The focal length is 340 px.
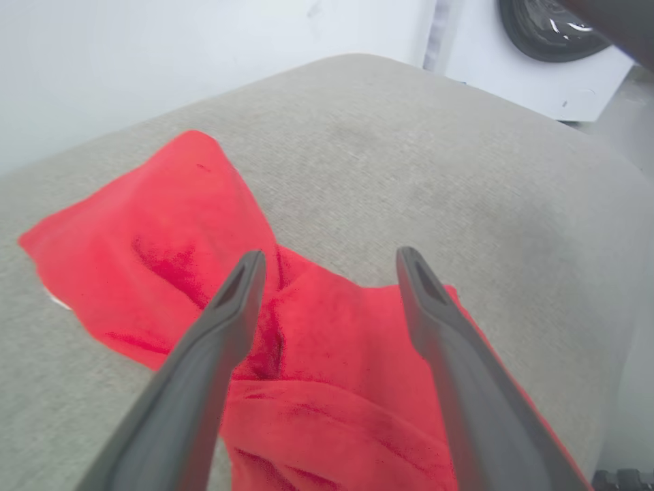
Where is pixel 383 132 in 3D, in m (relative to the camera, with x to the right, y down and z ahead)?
(0.063, -0.126, 0.366)

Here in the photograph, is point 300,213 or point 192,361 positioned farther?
point 300,213

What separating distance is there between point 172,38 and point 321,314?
1.598 ft

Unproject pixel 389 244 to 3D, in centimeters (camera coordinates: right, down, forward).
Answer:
(4.8, -0.1, 25.4)

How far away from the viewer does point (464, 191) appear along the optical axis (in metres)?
0.30

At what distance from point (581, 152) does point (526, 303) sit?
0.26m

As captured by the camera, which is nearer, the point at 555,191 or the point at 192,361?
the point at 192,361

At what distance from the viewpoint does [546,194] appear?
1.023 ft

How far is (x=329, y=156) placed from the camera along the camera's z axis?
329 millimetres

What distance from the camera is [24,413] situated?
16.8 cm

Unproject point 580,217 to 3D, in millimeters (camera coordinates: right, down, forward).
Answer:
(238, -26, 295)

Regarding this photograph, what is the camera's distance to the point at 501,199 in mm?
299

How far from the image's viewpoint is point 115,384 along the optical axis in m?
0.18

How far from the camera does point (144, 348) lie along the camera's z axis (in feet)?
0.59

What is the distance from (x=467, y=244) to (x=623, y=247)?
0.15m

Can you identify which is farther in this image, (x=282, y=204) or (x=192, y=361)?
(x=282, y=204)

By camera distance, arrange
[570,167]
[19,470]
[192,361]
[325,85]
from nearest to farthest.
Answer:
1. [192,361]
2. [19,470]
3. [570,167]
4. [325,85]

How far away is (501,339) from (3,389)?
287 mm

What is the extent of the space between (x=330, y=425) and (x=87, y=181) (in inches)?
11.41

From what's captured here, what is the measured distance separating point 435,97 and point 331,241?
31.6 cm

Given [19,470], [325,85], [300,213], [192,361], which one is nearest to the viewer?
[192,361]

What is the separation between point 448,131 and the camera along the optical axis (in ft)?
1.24

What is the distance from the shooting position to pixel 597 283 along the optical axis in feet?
0.82
